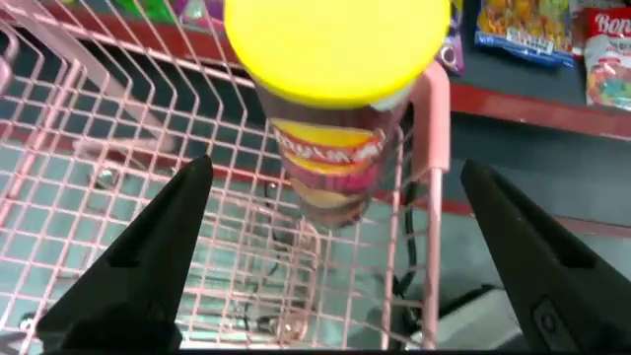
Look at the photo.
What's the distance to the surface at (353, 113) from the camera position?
It's 10.9 cm away.
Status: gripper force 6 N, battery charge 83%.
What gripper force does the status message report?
6 N
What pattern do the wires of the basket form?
A grid
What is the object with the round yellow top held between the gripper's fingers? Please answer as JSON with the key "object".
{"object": "lidded container"}
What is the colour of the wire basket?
Pink
